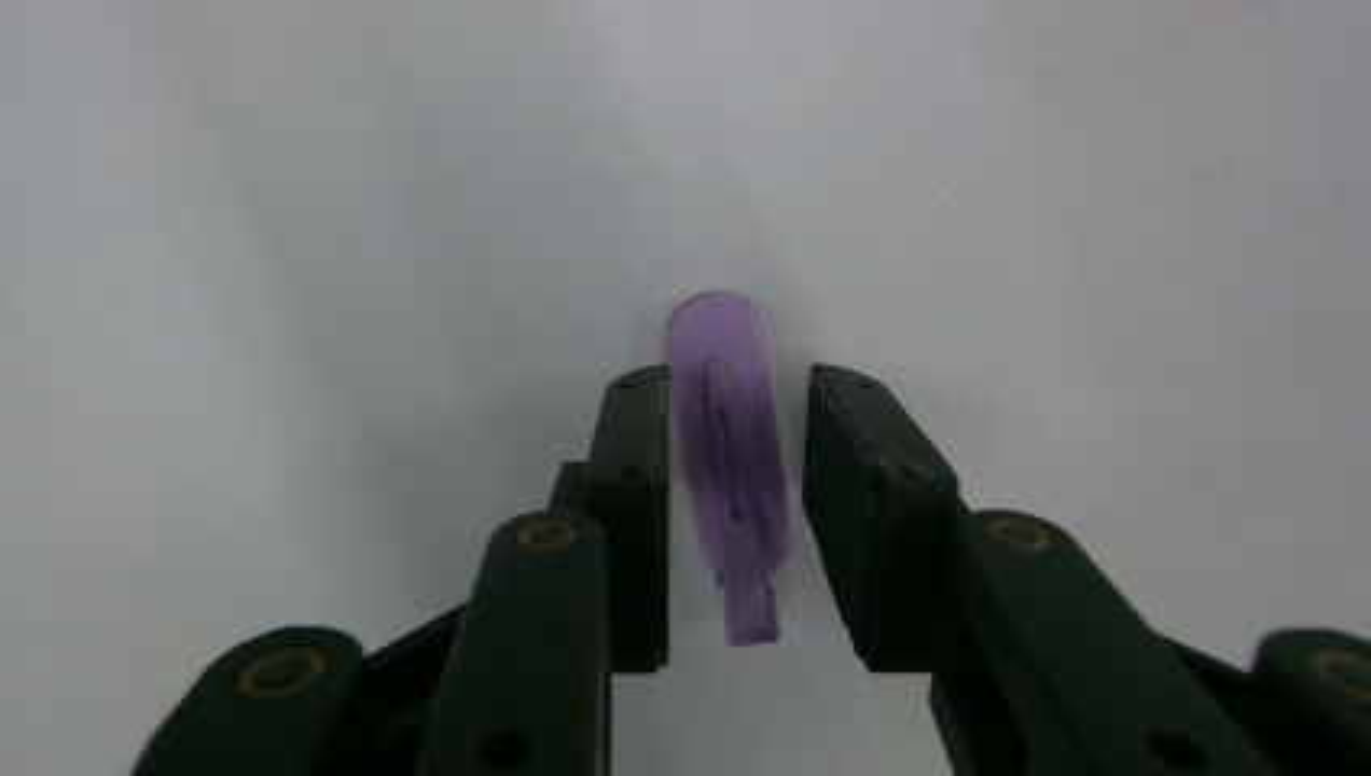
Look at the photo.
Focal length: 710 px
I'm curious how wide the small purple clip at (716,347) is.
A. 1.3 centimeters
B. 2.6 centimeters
A.
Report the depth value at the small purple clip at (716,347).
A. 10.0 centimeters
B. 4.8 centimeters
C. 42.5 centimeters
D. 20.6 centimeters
A.
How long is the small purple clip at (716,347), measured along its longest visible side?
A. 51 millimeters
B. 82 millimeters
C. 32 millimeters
A.
